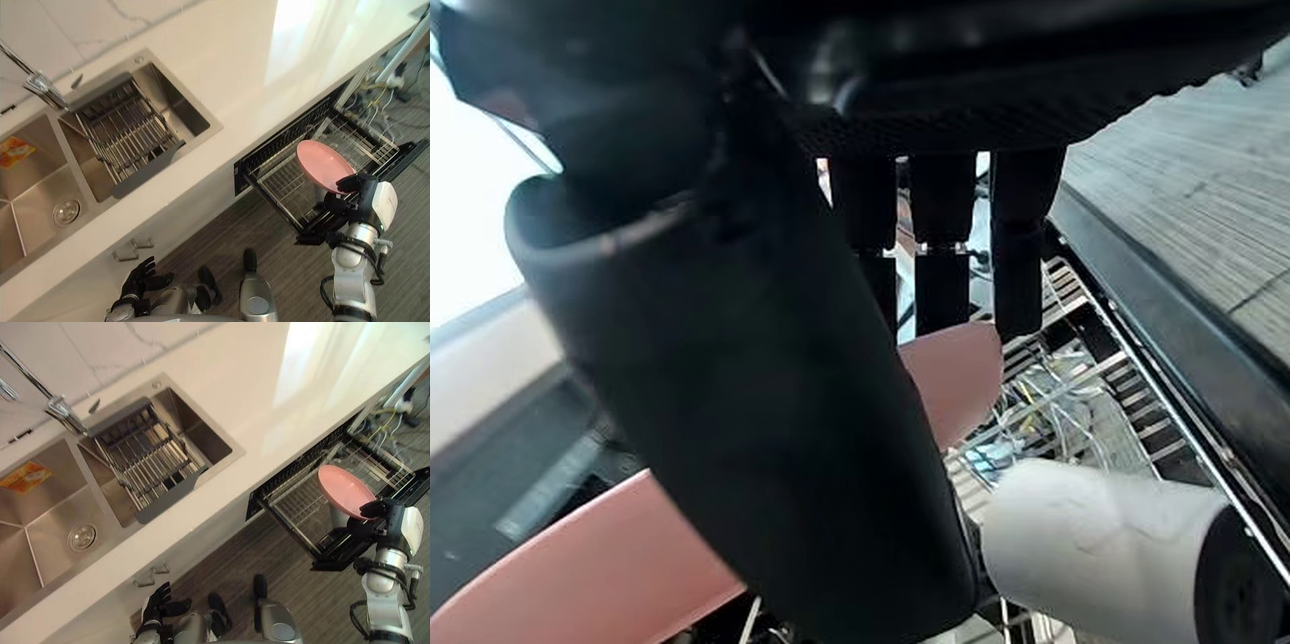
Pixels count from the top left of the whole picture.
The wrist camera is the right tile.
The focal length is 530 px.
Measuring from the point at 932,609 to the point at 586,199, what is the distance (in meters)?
0.06

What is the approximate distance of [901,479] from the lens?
0.06 meters

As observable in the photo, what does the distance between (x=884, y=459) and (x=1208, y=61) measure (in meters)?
0.05

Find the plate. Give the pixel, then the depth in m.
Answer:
(589, 606), 0.105 m

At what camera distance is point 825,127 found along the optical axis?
0.229 feet

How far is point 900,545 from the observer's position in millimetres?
65

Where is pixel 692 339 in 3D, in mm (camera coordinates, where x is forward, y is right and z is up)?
(50, -15, -2)

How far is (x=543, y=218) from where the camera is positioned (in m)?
0.05

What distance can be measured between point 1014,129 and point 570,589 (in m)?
0.11

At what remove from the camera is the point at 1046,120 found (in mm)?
67

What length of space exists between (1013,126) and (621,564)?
0.344ft

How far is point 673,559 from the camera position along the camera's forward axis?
0.11 meters

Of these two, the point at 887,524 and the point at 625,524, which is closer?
the point at 887,524

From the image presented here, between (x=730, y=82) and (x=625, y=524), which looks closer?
(x=730, y=82)

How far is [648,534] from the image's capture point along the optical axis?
10.7 cm

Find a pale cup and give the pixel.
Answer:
(1123, 552)

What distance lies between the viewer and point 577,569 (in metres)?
0.11

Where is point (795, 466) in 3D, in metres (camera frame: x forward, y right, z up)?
(0.056, -0.007, -0.015)
